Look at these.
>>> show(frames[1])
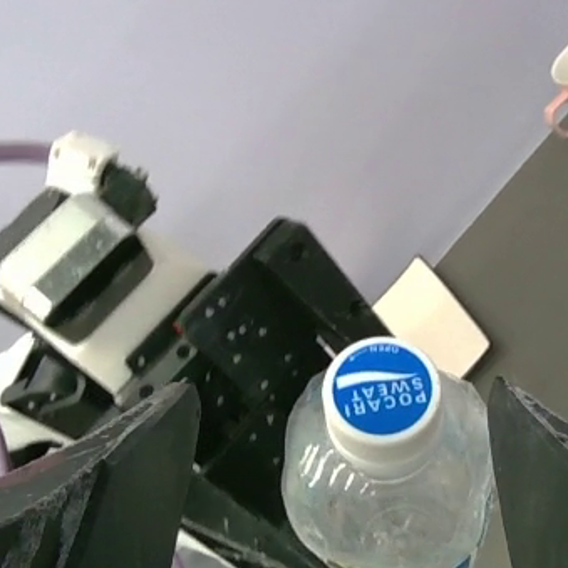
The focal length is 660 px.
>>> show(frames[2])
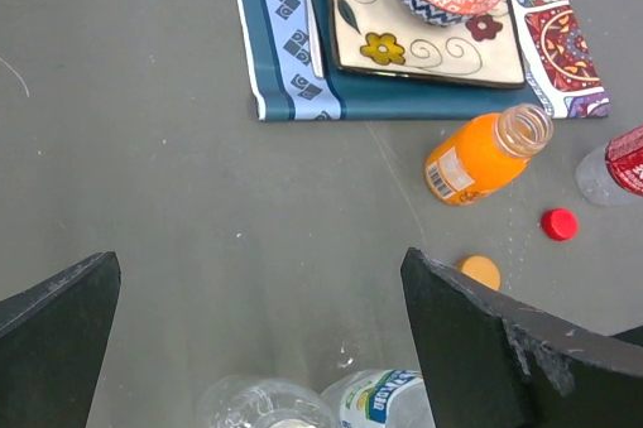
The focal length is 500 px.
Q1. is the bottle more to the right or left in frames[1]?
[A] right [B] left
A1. [A]

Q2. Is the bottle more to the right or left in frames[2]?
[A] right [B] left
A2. [A]

